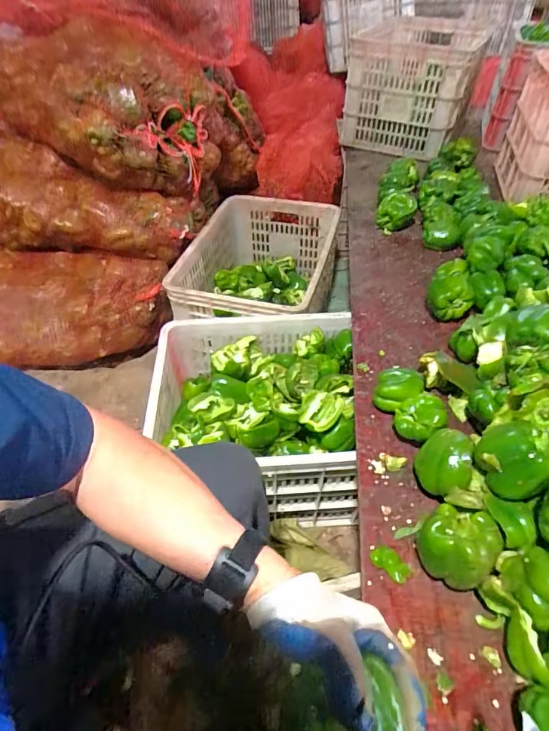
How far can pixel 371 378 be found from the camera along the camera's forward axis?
2.302 ft

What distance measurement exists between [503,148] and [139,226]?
1.017 m

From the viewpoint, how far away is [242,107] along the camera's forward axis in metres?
1.321

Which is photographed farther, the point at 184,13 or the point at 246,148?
the point at 246,148

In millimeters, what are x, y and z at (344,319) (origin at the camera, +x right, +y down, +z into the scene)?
(148, -97, 893)

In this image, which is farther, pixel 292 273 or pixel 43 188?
pixel 292 273

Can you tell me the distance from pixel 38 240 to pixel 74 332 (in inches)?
11.62

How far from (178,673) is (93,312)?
83.7cm

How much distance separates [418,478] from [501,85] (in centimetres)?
127.4

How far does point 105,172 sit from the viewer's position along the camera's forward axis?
3.438 ft

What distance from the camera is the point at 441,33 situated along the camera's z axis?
4.438ft

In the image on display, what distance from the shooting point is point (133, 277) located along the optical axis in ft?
3.610

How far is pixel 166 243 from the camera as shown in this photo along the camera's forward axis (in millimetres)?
1081

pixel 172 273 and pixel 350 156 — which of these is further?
pixel 350 156

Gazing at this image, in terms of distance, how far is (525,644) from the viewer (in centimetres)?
41.7

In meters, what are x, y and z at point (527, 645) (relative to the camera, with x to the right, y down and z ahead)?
(0.250, 0.277, 0.416)

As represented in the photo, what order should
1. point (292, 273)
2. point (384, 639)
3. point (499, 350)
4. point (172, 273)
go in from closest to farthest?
point (384, 639) < point (499, 350) < point (172, 273) < point (292, 273)

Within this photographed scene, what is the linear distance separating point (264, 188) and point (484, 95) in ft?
3.085

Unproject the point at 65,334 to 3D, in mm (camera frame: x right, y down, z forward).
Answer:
(-538, -81, 1085)

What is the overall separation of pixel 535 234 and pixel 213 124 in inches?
32.78

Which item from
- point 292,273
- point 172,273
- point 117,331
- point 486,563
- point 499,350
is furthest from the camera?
point 292,273

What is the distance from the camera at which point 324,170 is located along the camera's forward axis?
1454 millimetres

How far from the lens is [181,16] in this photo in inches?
46.05
